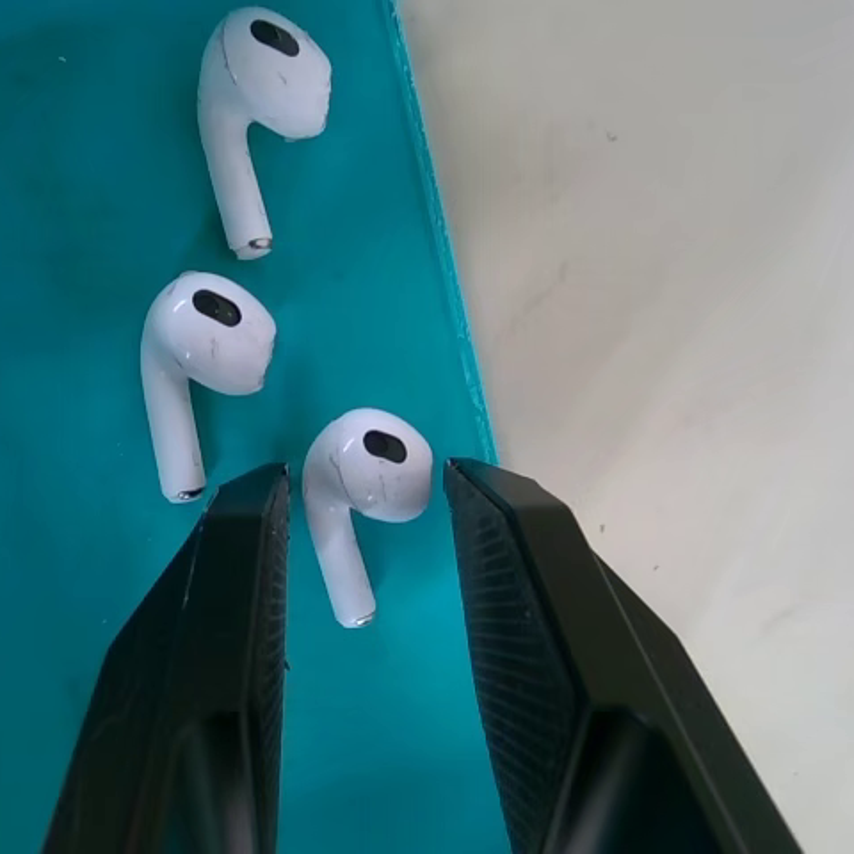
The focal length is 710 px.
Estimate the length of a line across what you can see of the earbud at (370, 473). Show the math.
True size ≈ 2.8 cm
Opposite edges: (322, 572), (398, 417)
Apparent size = √((398 − 322)² + (572 − 417)²) = 173 px
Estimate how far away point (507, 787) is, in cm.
7.4
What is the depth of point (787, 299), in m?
0.128
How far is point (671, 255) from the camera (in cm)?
12.5
